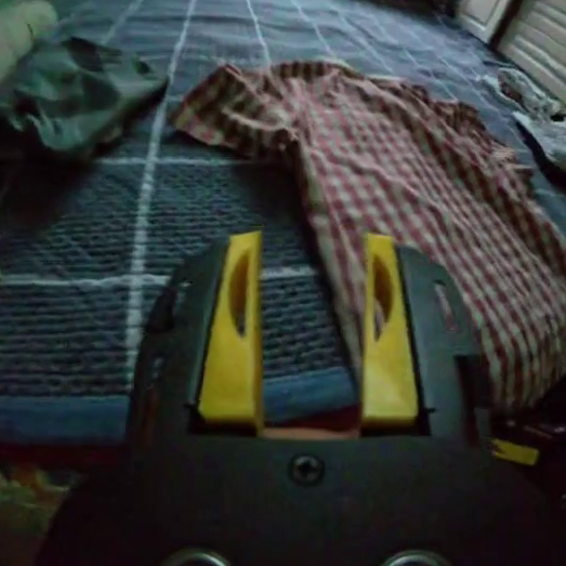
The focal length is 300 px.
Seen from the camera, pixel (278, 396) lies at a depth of two hundred sixty-nine millimetres.
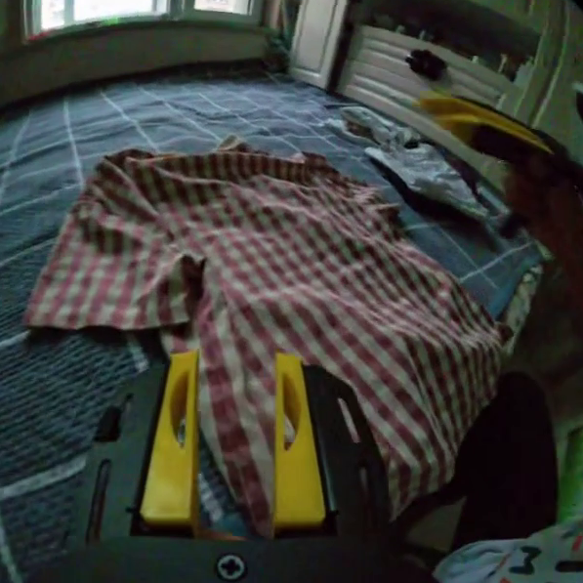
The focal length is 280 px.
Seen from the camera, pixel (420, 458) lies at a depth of two hundred seventy-six millimetres.
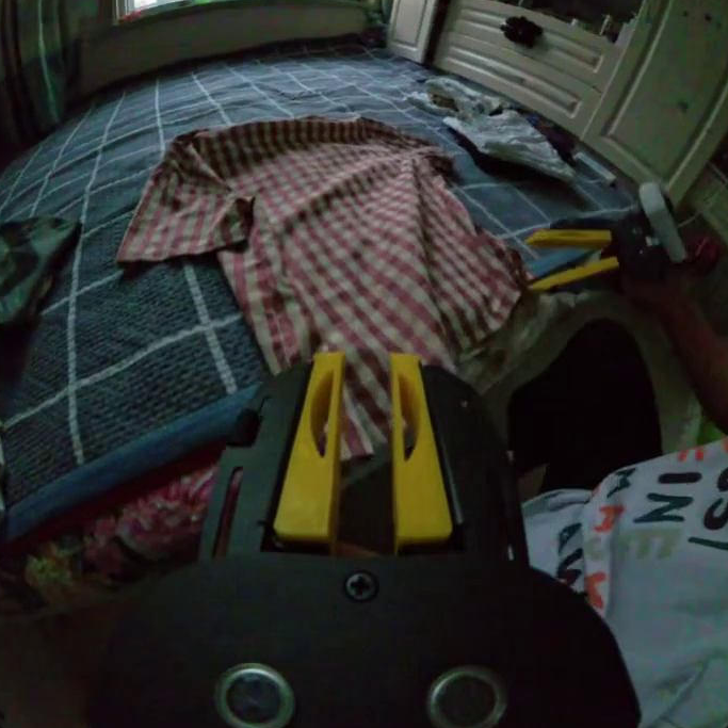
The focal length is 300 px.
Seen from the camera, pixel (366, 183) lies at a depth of five hundred sixty-nine millimetres.
